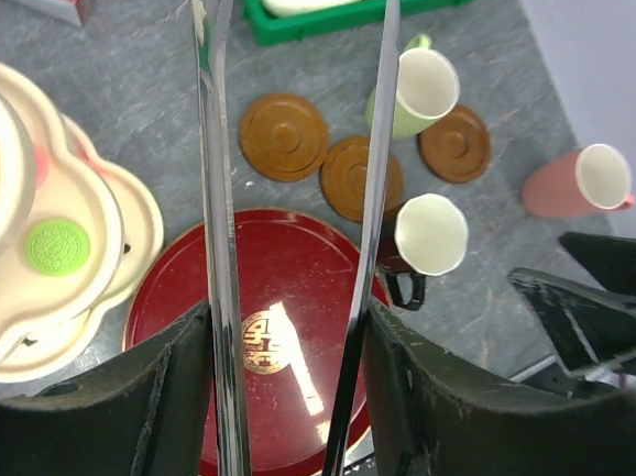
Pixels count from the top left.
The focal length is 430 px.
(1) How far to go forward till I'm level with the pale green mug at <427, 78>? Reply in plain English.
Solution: Approximately 15.8 inches.
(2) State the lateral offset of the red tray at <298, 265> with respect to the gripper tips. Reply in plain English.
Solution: Around 0.3 inches right.
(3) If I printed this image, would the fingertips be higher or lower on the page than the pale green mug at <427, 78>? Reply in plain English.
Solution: The fingertips are lower in the image.
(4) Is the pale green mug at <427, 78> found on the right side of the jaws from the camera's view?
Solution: yes
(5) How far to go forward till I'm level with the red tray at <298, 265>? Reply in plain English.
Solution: Something like 9.4 inches.
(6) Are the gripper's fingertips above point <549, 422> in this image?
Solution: Yes.
